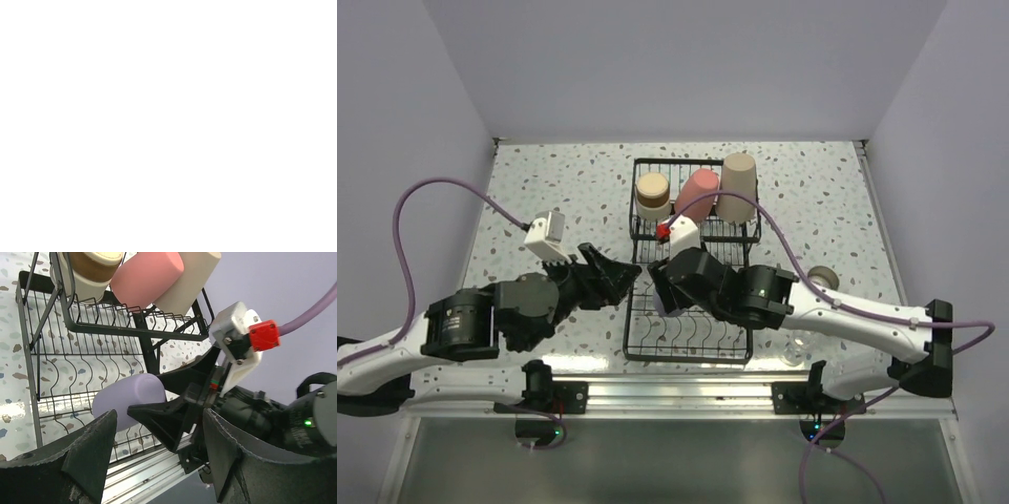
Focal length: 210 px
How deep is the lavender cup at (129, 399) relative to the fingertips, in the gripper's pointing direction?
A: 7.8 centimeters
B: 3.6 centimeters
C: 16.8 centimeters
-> A
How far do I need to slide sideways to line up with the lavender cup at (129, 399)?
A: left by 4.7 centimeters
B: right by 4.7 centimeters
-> A
